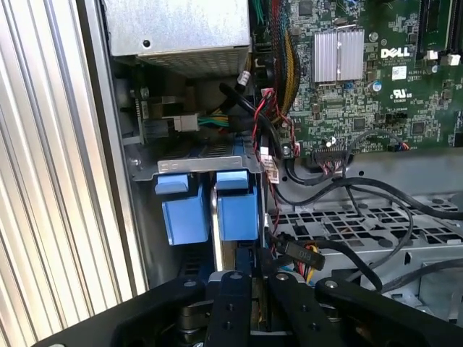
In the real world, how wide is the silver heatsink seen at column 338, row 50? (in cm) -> roughly 4.4 centimeters
